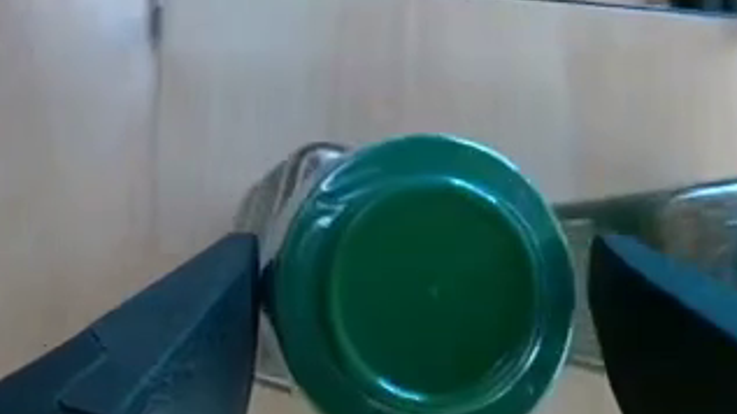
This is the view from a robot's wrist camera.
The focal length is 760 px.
Q1. the depth at the spot at (370, 19)? Roughly is fine. Reply in plain English.
A1. Its depth is about 22cm.

Q2. depth from camera for the spot at (338, 226)
Roughly is fine. Reply in plain English.
A2. It's about 10cm away.

Q3. As seen in the photo, which lies farther from the camera: the spot at (559, 357) or the spot at (519, 56)? Reply in plain English.
A3. The spot at (519, 56) is the more distant one.

Q4. Which object lies further away from the lens, the spot at (142, 280) or the spot at (82, 359)? Reply in plain English.
A4. The spot at (142, 280) sits farther back.

Q5. Estimate depth: the spot at (628, 31). Roughly is fine. Reply in plain English.
A5. 24cm or so.

Q6. Now find how far the spot at (559, 357) is from the spot at (370, 19). Roughly is fine. Reply in plain English.
A6. I get 14cm.

